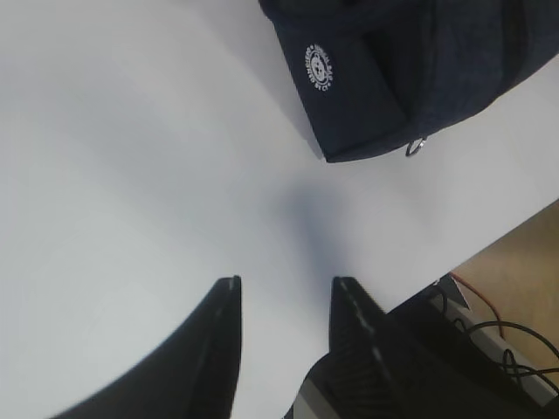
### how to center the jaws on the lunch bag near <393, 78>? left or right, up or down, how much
6.4 centimetres right and 4.8 centimetres up

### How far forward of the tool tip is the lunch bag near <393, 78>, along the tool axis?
~16.6 centimetres

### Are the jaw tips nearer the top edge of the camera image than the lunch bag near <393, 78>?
no

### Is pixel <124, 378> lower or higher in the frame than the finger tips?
lower

